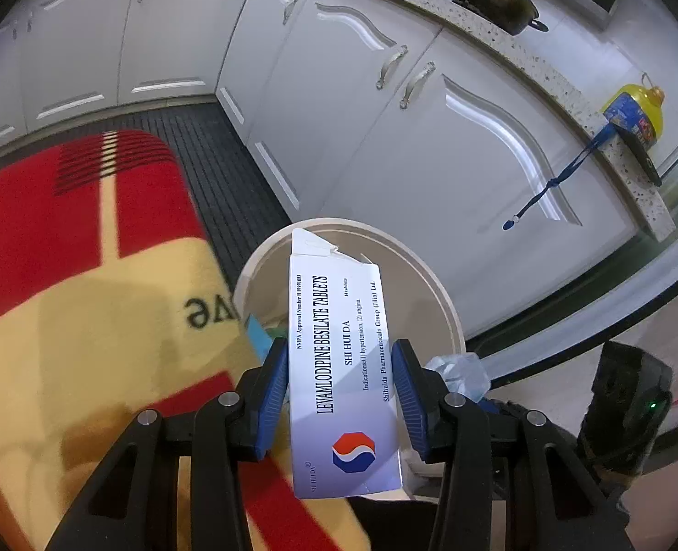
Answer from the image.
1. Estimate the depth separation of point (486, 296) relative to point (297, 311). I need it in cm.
31.9 cm
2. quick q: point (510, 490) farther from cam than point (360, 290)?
nope
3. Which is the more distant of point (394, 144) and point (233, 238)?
point (233, 238)
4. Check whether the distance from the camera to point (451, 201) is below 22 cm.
nope
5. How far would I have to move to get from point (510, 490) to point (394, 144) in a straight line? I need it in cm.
53.7 cm
